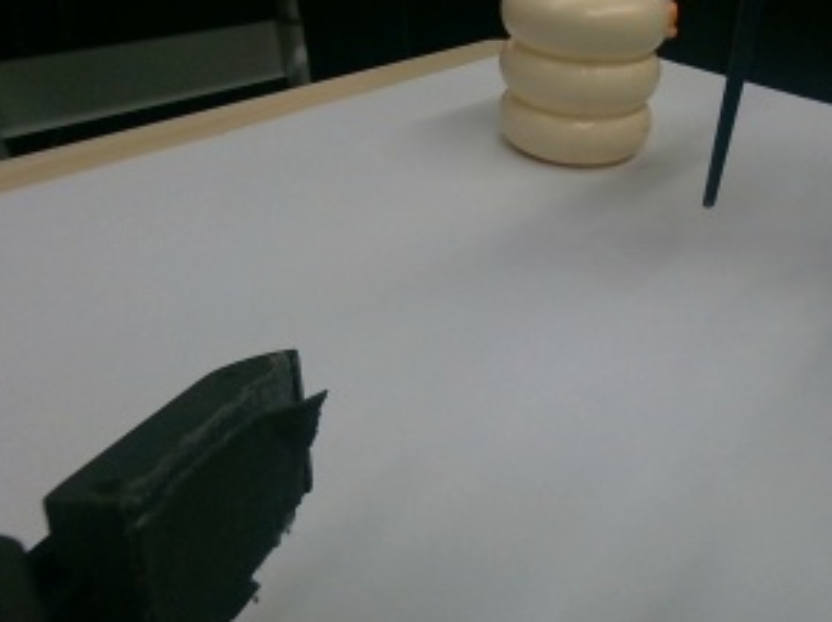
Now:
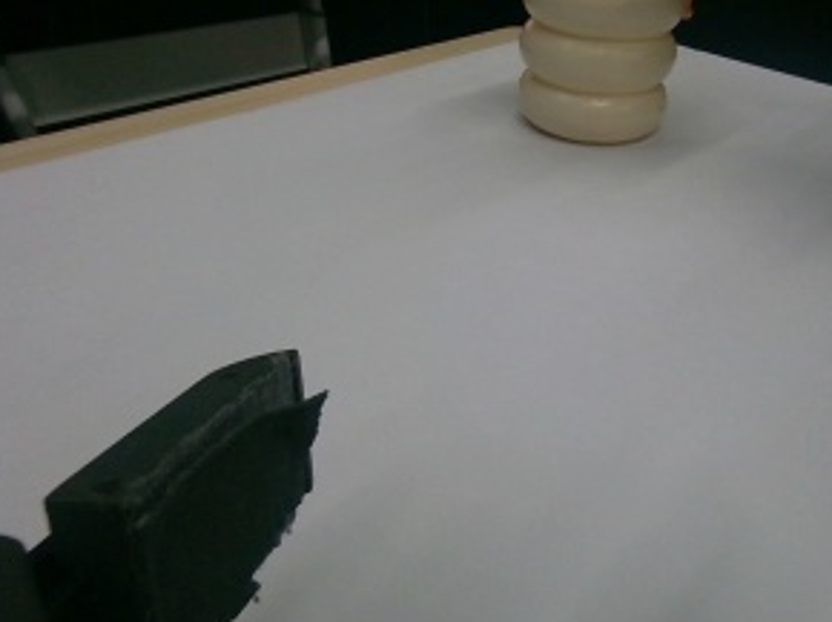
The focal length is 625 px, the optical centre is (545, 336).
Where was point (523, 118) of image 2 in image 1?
[505, 140]
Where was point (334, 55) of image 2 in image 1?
[313, 66]
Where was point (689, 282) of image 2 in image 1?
[679, 313]
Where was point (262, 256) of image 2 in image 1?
[233, 293]
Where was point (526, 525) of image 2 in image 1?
[514, 591]
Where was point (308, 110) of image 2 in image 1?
[283, 132]
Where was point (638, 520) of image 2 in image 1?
[632, 580]
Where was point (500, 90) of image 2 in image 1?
[481, 109]
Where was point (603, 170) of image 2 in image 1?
[588, 193]
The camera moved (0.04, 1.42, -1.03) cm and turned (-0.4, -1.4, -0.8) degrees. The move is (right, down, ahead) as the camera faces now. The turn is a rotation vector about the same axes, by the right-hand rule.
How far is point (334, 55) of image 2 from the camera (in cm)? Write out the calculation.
Match in image 1: (313, 66)
Lens distortion: small
With the camera's turn undone = (313, 66) rotated by (0.4, 1.4, 0.8) degrees = (333, 60)
Disparity in y = 60 − 55 = 5 px, too small to triangulate
Depth ≈ 184.9 cm
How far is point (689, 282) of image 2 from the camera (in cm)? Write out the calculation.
Match in image 1: (679, 313)
Lens distortion: small
With the camera's turn undone = (679, 313) rotated by (0.4, 1.4, 0.8) degrees = (695, 310)
Disparity in y = 310 − 282 = 28 px
Pixels from centre = 310 − 336 = -26 px
Depth = (focal length × move down − pixels from centre × move ahead) ÷ disparity = (625 × 1.42 − (-26) × (-1.03)) ÷ 28 = (887.5 − 26.78) ÷ 28 = 860.72 ÷ 28 = 30.7 cm
